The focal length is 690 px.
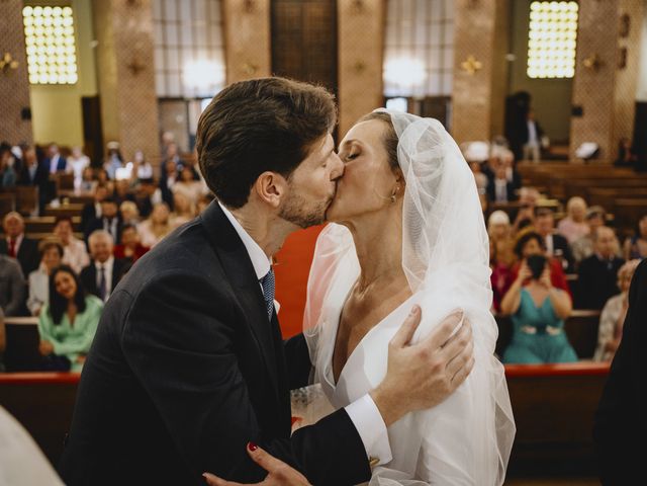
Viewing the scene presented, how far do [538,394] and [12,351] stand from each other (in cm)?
422

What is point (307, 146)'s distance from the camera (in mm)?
1767

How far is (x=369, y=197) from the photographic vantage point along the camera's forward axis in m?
2.15

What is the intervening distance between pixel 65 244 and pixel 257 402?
687 centimetres

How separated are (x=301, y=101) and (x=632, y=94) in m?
17.9

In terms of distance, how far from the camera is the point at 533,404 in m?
4.42

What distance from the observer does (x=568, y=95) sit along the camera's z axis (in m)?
24.4

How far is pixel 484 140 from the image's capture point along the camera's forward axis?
18375 mm

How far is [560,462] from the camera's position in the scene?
452 cm

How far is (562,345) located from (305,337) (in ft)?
11.0

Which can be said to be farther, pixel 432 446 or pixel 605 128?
pixel 605 128

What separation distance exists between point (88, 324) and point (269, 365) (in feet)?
13.6

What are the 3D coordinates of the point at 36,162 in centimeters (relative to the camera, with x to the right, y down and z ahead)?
(-594, -167, 1435)

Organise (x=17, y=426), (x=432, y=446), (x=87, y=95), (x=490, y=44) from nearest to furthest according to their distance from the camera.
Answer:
1. (x=17, y=426)
2. (x=432, y=446)
3. (x=490, y=44)
4. (x=87, y=95)

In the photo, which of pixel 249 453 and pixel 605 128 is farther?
pixel 605 128

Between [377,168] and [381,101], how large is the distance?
17549mm

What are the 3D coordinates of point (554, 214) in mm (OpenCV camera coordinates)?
(3668, -457, 10992)

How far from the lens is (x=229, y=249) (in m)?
1.75

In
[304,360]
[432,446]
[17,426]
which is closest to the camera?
[17,426]

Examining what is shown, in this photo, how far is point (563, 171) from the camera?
1534 centimetres

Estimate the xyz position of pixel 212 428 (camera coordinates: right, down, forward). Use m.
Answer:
(-0.24, 0.41, 1.53)

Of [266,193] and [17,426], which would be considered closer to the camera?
[17,426]

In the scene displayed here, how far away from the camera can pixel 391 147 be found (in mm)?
2172
